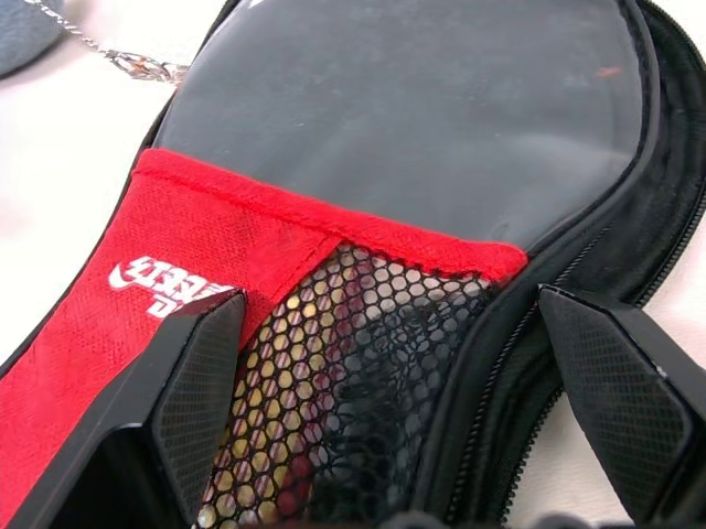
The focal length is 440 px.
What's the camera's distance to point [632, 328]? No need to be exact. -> Around 7 cm.
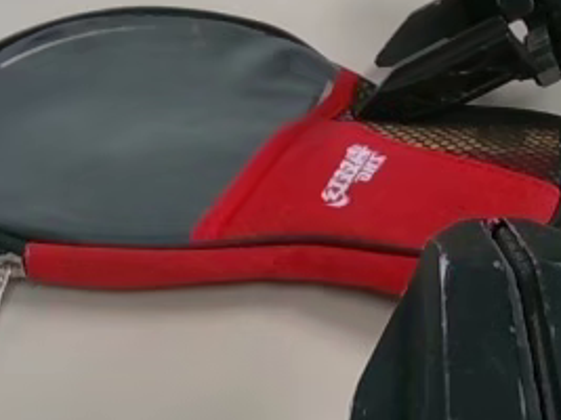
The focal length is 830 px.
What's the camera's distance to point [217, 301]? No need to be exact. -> Around 30 cm.
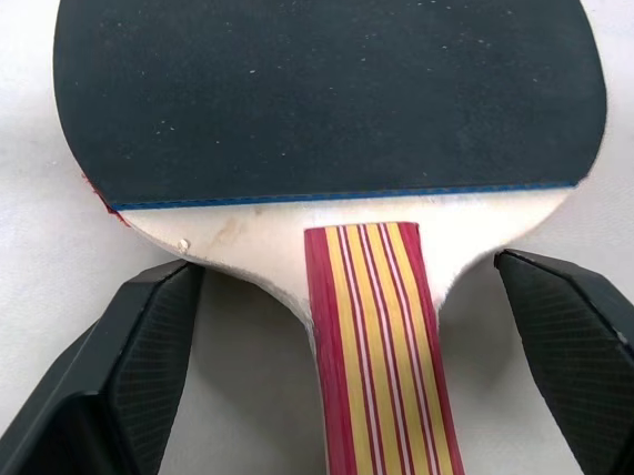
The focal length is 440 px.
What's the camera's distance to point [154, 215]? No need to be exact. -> Around 9 cm.
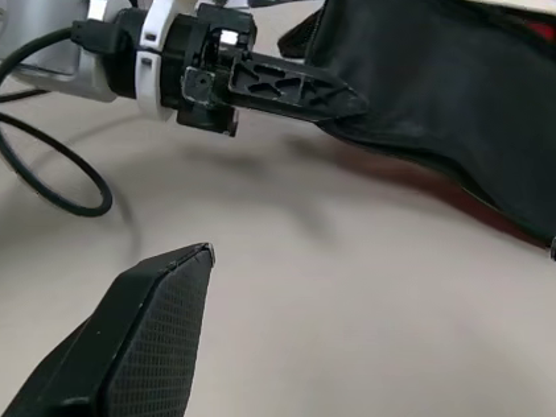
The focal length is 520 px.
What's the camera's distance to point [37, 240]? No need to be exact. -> Around 29 cm.
